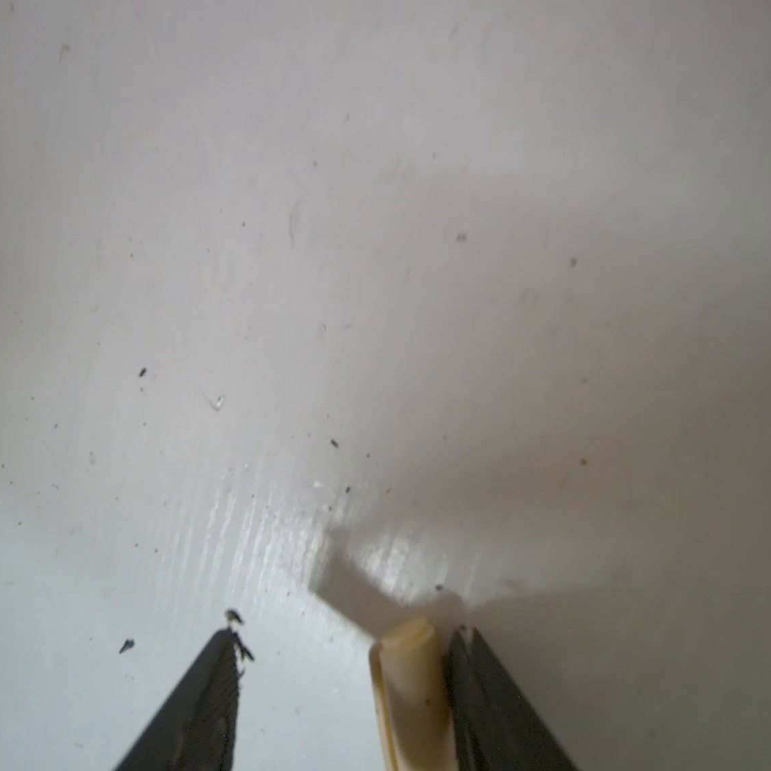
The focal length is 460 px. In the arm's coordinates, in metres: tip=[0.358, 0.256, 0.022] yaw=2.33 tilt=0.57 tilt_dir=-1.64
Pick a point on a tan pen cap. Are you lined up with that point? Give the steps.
Tan pen cap: at (415, 697)
Going straight down, the gripper lands at: (363, 619)
Gap right in the image: about 0.015 m
Gap up in the image: about -0.009 m
Image right, in the arm's axes = (cos(yaw), sin(yaw)) = (cos(2.33), sin(2.33)) = (-0.688, 0.725)
Image up, in the arm's axes = (-sin(yaw), cos(yaw)) = (-0.725, -0.688)
Move = gap right * image right + gap up * image up = 0.015 * (-0.688, 0.725) + (-0.009) * (-0.725, -0.688) = (-0.004, 0.017) m
Target = tip + move = (0.358, 0.256) + (-0.004, 0.017) = (0.354, 0.273) m
Distance to move = sqrt((-0.004)^2 + 0.017^2) = 0.017 m
Lined up (within 0.02 m)? 0.017 < 0.02, so yes
